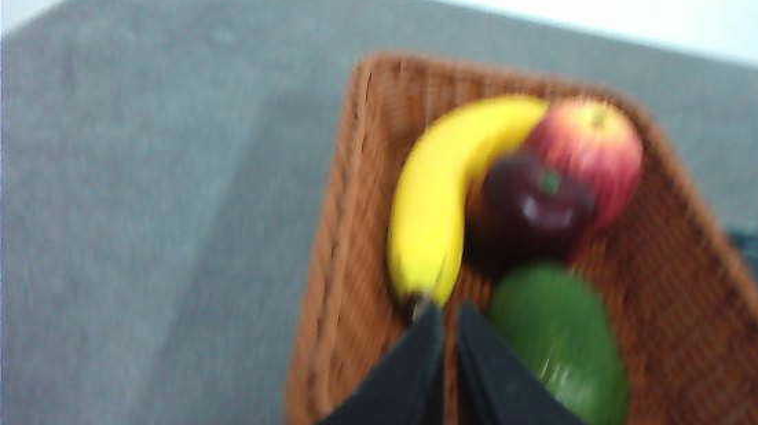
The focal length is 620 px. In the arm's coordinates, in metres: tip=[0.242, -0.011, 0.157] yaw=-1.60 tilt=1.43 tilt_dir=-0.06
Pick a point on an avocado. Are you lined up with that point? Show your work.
Avocado: at (564, 347)
Where the gripper would land, going straight down: below the picture
Gap right in the picture ≈ 0.056 m
Gap up in the picture ≈ 0.078 m
Picture right, in the arm's axes = (cos(yaw), sin(yaw)) = (cos(-1.60), sin(-1.60)) = (-0.029, -1.000)
Picture up, in the arm's axes = (-sin(yaw), cos(yaw)) = (1.000, -0.029)
Move = gap right × picture right + gap up × picture up = 0.056 × (-0.029, -1.000) + 0.078 × (1.000, -0.029) = (0.076, -0.058) m
New position = tip + move = (0.242, -0.011) + (0.076, -0.058) = (0.318, -0.069) m
Length of the move = √(0.076² + (-0.058)²) = 0.096 m
Lined up (within 0.02 m)? 0.096 ≥ 0.02, so no
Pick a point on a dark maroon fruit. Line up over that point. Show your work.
Dark maroon fruit: at (530, 211)
Where the gripper would land, going straight down: below the picture
Gap right in the picture ≈ 0.049 m
Gap up in the picture ≈ 0.151 m
Picture right, in the arm's axes = (cos(yaw), sin(yaw)) = (cos(-1.60), sin(-1.60)) = (-0.029, -1.000)
Picture up, in the arm's axes = (-sin(yaw), cos(yaw)) = (1.000, -0.029)
Move = gap right × picture right + gap up × picture up = 0.049 × (-0.029, -1.000) + 0.151 × (1.000, -0.029) = (0.150, -0.053) m
New position = tip + move = (0.242, -0.011) + (0.150, -0.053) = (0.392, -0.064) m
Length of the move = √(0.150² + (-0.053)²) = 0.159 m
Lined up before moving (within 0.02 m)? 0.159 ≥ 0.02, so no
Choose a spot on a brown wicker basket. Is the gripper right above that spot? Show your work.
Brown wicker basket: at (716, 297)
Where the gripper would land, going straight down: below the picture
Gap right in the picture ≈ 0.136 m
Gap up in the picture ≈ 0.128 m
Picture right, in the arm's axes = (cos(yaw), sin(yaw)) = (cos(-1.60), sin(-1.60)) = (-0.029, -1.000)
Picture up, in the arm's axes = (-sin(yaw), cos(yaw)) = (1.000, -0.029)
Move = gap right × picture right + gap up × picture up = 0.136 × (-0.029, -1.000) + 0.128 × (1.000, -0.029) = (0.124, -0.140) m
New position = tip + move = (0.242, -0.011) + (0.124, -0.140) = (0.366, -0.151) m
Length of the move = √(0.124² + (-0.140)²) = 0.187 m
Lined up (within 0.02 m)? 0.187 ≥ 0.02, so no
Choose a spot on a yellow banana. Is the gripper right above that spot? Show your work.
Yellow banana: at (440, 193)
Where the gripper would land, going straight down: below the picture
Gap right in the picture ≈ 0.008 m
Gap up in the picture ≈ 0.169 m
Picture right, in the arm's axes = (cos(yaw), sin(yaw)) = (cos(-1.60), sin(-1.60)) = (-0.029, -1.000)
Picture up, in the arm's axes = (-sin(yaw), cos(yaw)) = (1.000, -0.029)
Move = gap right × picture right + gap up × picture up = 0.008 × (-0.029, -1.000) + 0.169 × (1.000, -0.029) = (0.169, -0.013) m
New position = tip + move = (0.242, -0.011) + (0.169, -0.013) = (0.411, -0.024) m
Length of the move = √(0.169² + (-0.013)²) = 0.169 m
Lined up (within 0.02 m)? 0.169 ≥ 0.02, so no
